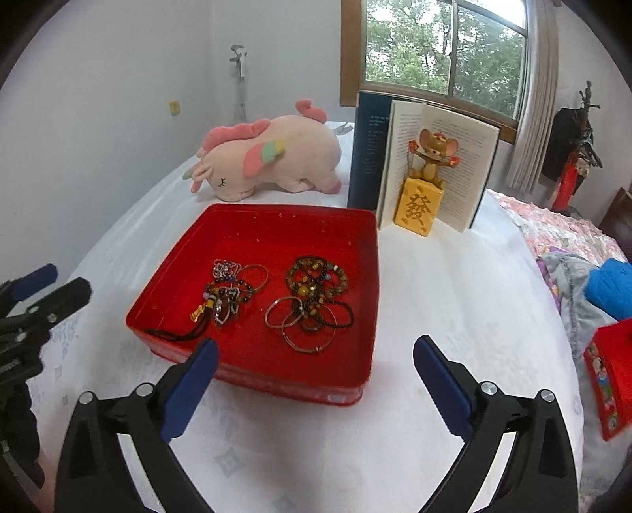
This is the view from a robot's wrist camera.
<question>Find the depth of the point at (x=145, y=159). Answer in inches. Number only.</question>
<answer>40.2</answer>
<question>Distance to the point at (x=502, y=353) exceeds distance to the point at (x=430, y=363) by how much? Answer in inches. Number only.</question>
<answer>5.1</answer>
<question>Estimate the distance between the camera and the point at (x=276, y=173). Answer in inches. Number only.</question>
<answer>16.7</answer>
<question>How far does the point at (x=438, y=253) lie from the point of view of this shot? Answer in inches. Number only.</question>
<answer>13.7</answer>
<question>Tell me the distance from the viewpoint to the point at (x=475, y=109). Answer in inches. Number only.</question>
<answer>50.0</answer>
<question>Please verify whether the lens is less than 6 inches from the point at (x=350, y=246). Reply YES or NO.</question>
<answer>NO</answer>
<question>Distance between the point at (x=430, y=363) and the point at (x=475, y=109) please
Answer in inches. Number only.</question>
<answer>83.5</answer>
